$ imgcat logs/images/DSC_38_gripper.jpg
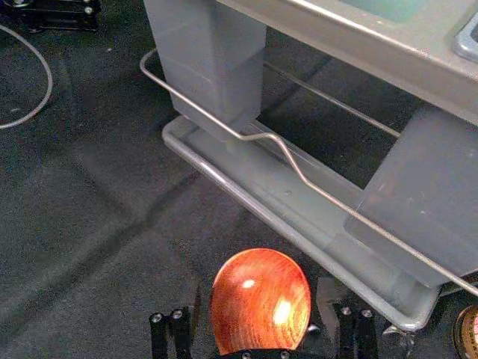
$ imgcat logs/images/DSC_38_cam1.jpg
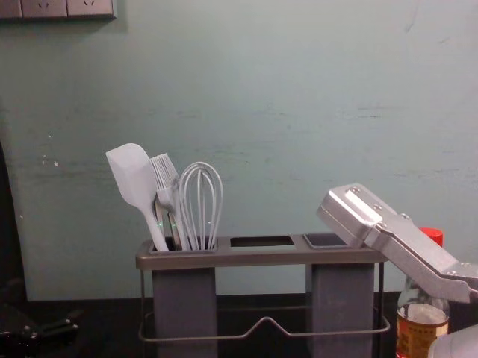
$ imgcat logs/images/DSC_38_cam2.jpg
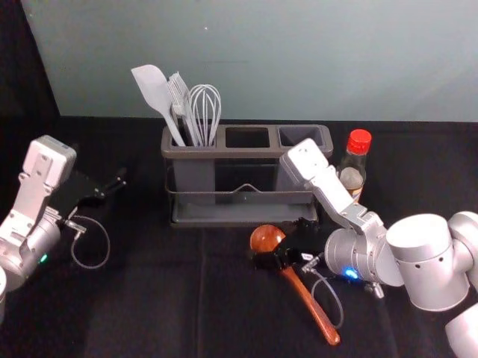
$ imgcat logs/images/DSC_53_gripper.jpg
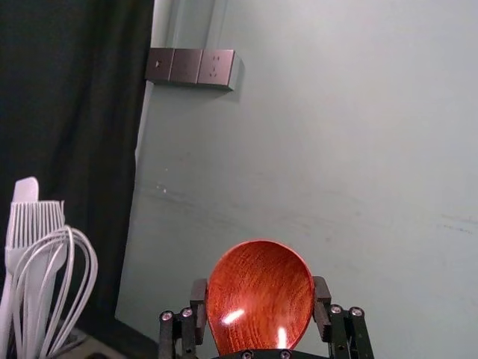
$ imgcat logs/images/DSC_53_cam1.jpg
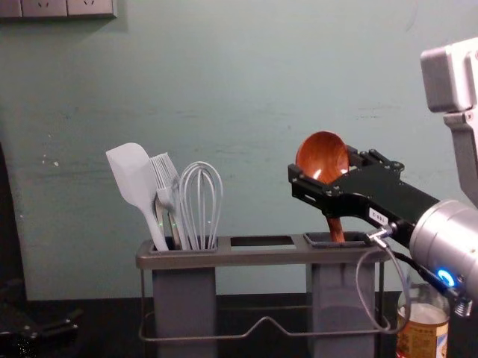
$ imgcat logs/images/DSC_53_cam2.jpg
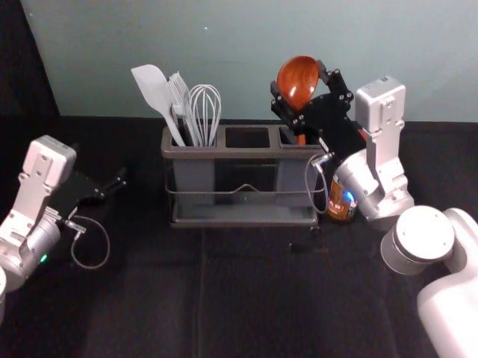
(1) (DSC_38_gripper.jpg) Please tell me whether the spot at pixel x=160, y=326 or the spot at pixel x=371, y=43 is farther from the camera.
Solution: spot at pixel x=160, y=326
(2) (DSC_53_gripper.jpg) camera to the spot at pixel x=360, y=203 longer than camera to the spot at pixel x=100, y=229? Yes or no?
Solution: no
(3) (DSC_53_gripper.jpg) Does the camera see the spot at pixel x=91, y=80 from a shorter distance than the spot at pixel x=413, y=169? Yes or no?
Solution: no
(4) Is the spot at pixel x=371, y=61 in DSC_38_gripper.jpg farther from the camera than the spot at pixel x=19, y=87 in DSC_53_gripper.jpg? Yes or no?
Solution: no
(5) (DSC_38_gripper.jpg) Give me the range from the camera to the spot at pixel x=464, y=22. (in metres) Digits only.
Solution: 0.081
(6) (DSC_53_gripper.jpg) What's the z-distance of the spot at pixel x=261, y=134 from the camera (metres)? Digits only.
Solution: 0.705
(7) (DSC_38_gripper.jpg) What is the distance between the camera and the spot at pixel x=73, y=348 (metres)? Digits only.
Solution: 0.185
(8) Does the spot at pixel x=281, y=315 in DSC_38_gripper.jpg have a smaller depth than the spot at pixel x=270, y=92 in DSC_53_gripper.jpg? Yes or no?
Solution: yes
